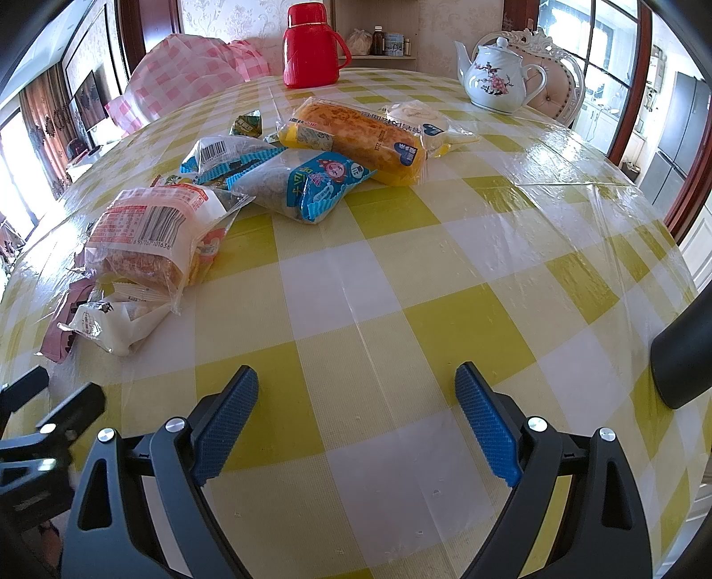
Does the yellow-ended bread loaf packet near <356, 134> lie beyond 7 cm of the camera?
yes
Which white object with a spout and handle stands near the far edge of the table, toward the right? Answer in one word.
Teapot
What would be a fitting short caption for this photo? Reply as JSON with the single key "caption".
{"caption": "Packaged snacks on a checked table, seen from a gripper's camera"}
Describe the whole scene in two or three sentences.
A table with a checked yellow-and-white cover holds several packaged foods, mostly gathered toward the left and back. A red container with a handle and a white floral teapot stand at the far side, with chairs and a room behind them. Black gripper fingers with blue pads reach in from the bottom of the view.
